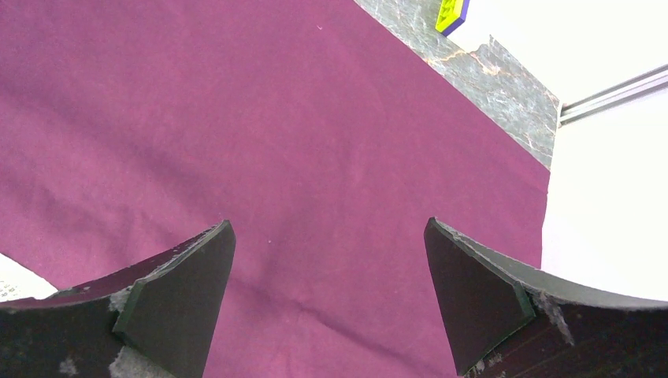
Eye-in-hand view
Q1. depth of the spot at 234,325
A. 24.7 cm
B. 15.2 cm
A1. A.

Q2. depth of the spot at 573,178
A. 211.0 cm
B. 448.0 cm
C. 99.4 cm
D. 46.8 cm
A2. D.

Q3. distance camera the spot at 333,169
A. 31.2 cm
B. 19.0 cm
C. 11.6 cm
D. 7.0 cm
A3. A.

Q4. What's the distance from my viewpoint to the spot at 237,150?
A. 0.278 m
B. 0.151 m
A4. A.

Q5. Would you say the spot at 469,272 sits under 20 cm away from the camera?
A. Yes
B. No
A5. A.

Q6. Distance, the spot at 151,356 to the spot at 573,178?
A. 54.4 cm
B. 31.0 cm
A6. A.

